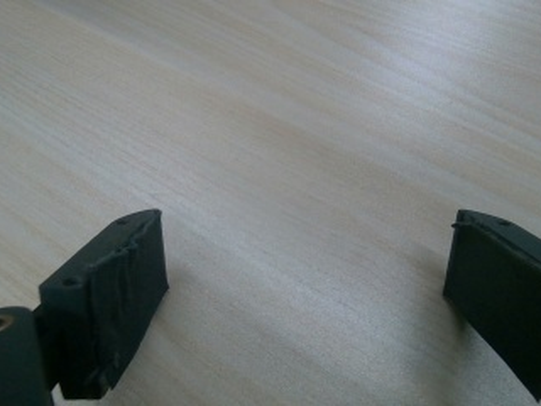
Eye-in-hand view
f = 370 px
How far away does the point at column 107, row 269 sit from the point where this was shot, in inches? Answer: 2.6in
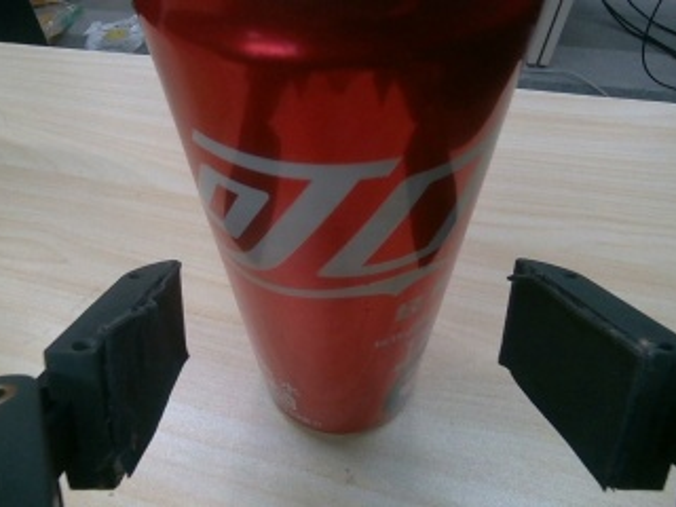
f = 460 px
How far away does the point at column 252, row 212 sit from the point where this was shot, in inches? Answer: 2.8in
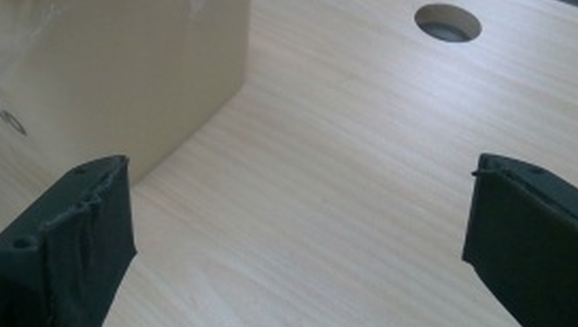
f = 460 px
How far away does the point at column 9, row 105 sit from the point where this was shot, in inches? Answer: 7.8in
